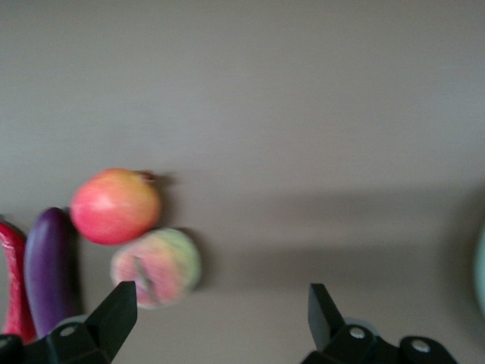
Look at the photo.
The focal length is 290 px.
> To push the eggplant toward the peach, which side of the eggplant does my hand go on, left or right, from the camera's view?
left
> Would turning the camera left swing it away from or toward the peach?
toward
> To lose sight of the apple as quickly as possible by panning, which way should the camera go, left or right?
right
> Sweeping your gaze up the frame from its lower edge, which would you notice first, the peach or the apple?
the peach
